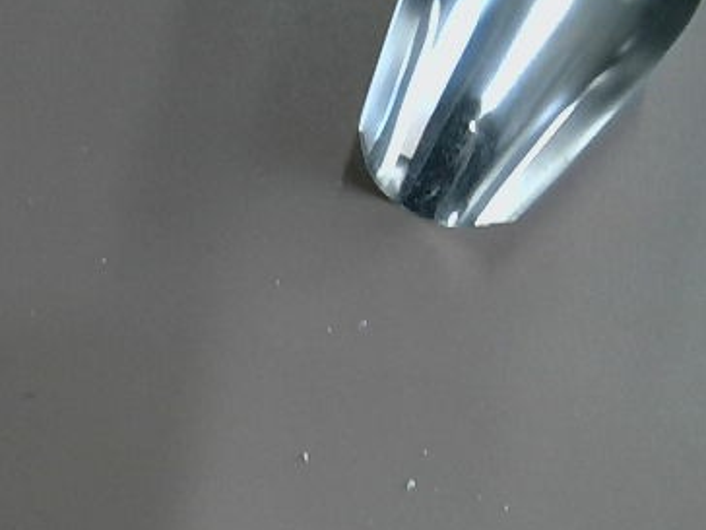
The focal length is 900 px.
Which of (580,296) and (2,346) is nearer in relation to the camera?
(2,346)

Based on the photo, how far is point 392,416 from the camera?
0.339 m

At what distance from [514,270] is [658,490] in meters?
0.097

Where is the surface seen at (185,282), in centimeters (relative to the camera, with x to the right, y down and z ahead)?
(-6.3, 0.7, 33.3)

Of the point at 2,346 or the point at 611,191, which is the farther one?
the point at 611,191

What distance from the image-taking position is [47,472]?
32.3 centimetres

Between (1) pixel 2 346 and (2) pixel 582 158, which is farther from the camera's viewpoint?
(2) pixel 582 158

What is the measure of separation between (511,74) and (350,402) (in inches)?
5.24

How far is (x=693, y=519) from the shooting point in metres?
0.349

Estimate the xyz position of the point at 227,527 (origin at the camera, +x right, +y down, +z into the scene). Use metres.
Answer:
(-0.046, 0.098, 0.329)

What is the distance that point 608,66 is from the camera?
1.091ft

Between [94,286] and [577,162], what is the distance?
189 mm

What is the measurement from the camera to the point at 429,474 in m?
0.339

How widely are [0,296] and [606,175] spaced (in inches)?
9.18

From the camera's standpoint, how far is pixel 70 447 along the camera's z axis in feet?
1.065

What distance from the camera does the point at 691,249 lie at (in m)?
0.355

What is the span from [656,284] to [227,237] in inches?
6.40

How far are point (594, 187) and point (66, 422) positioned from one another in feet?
0.715

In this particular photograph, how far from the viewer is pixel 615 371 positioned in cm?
34.9

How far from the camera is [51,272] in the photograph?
32.8 cm

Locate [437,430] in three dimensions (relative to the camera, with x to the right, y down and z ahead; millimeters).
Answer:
(31, 62, 340)
